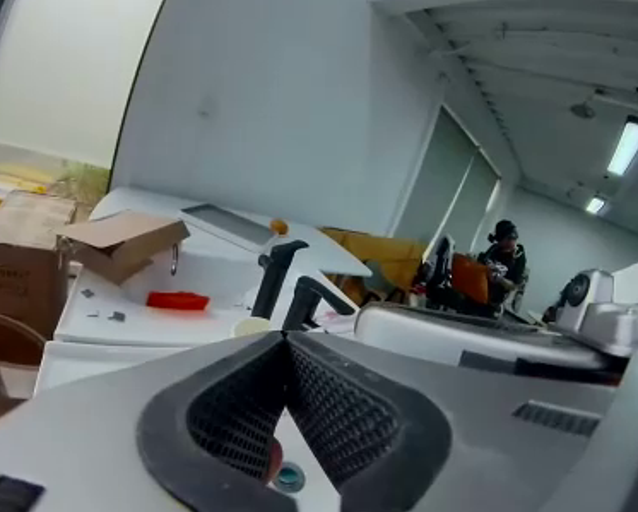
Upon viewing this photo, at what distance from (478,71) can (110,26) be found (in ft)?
10.297

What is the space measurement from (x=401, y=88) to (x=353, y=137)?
0.675m

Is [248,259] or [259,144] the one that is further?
[259,144]

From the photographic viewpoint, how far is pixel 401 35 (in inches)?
62.03

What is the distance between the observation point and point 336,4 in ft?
3.854

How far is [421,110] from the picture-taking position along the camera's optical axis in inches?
82.53

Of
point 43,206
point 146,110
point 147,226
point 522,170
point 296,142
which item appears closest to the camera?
point 147,226

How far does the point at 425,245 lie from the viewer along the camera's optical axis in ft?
10.716

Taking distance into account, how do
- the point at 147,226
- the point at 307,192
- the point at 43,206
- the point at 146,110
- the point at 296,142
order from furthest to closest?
the point at 307,192
the point at 296,142
the point at 146,110
the point at 43,206
the point at 147,226

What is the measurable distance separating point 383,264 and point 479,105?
7.143 ft

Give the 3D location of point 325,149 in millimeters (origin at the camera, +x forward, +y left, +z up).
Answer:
(1643, -57, 708)

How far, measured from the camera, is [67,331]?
0.282 meters

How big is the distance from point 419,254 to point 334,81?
2.335 meters

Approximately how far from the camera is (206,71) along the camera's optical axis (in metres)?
0.997

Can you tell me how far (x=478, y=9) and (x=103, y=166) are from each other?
2796 mm

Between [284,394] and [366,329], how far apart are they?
46 millimetres

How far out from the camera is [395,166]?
7.186 ft

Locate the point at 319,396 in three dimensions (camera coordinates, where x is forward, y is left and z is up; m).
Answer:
(0.090, -0.001, -0.050)

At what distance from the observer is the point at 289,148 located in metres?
1.480

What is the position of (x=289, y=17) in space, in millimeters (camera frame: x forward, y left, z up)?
(1078, 125, 1329)

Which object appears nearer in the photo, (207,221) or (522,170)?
(207,221)

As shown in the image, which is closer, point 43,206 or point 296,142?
point 43,206

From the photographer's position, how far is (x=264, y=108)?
4.166 ft
